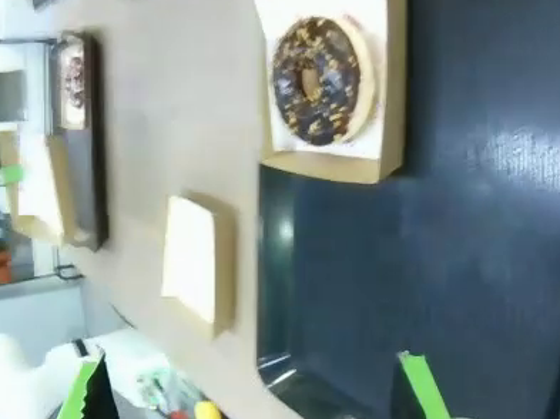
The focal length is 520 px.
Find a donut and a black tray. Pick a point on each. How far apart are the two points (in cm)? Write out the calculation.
Donut: at (322, 76), depth: about 33.4 cm
Black tray: at (462, 261), depth: about 30.5 cm
Offset across the image: about 14.9 cm
Depth offset = 33.4 - 30.5 = 2.9 cm
Distance = sqrt(offset across the image^2 + depth offset^2) = sqrt(14.9^2 + 2.9^2) = 15.2 cm
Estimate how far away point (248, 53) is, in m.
0.470
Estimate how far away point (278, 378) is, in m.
0.468
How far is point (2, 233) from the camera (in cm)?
395.6
